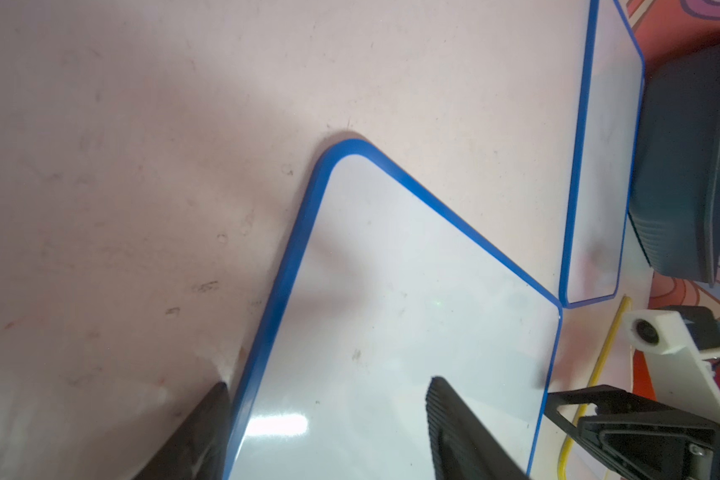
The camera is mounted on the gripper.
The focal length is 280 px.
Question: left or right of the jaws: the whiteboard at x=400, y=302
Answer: right

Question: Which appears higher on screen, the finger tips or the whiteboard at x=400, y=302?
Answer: the whiteboard at x=400, y=302

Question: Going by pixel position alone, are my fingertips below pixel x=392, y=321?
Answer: yes

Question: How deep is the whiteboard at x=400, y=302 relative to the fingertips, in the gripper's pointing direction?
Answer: about 0.05 metres

